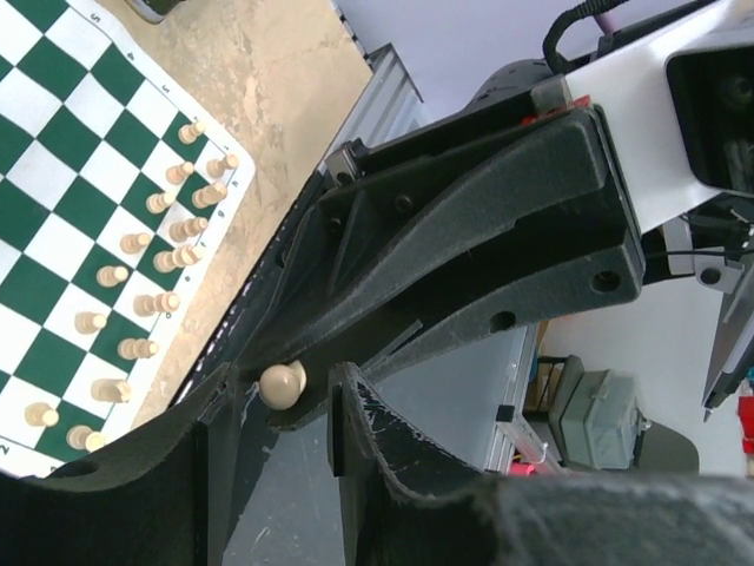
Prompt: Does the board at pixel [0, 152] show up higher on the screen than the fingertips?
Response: Yes.

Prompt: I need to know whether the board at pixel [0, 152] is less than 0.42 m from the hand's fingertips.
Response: Yes.

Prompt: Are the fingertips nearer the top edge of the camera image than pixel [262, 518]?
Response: Yes.

